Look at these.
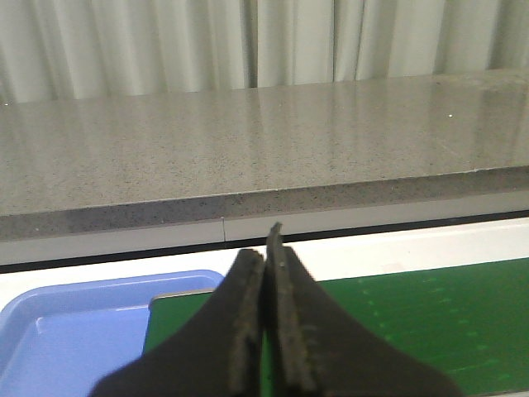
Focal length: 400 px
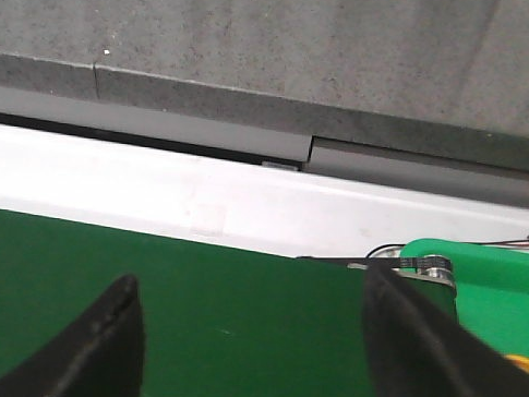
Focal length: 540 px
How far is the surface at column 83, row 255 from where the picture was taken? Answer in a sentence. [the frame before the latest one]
I'd say 60.5 centimeters.
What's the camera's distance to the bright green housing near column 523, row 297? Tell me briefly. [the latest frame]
Approximately 48.5 centimeters.
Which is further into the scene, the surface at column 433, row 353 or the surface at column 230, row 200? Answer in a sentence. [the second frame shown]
The surface at column 230, row 200 sits farther back.
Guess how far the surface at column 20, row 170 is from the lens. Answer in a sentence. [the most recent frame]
I'd say 53.7 centimeters.
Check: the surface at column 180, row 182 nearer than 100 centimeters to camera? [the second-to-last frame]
Yes
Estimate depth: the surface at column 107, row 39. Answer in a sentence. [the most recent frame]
Its depth is about 54.9 centimeters.
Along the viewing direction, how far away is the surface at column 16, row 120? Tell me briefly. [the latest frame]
Around 58.8 centimeters.
